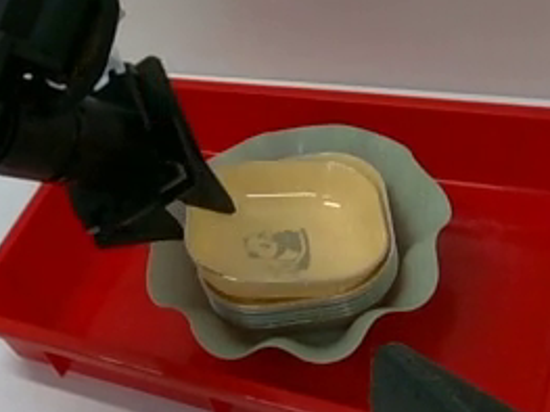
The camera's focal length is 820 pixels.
**From this vantage point, how far off is the spot at x=339, y=285 in cm? Roughly is fine. Reply in plain English.**
The scene depth at the spot at x=339, y=285 is 58 centimetres.

**quick q: the spot at x=266, y=72 farther from cam than the spot at x=277, y=310?**
Yes

**I'd like the distance from the camera to the spot at x=145, y=406. In cm, please. Roughly is fine. Reply in plain English.**
In this image, the depth of the spot at x=145, y=406 is roughly 61 centimetres.

**Can you tell how far the spot at x=352, y=182 is from the camera in cm? Roughly is fine. Reply in plain English.**
Judging by eye, the spot at x=352, y=182 is 65 centimetres from the camera.

**Tell me the distance between the camera and the spot at x=216, y=321. In cm, please. Roughly is fine. Reply in plain English.**
The camera is separated from the spot at x=216, y=321 by 59 centimetres.

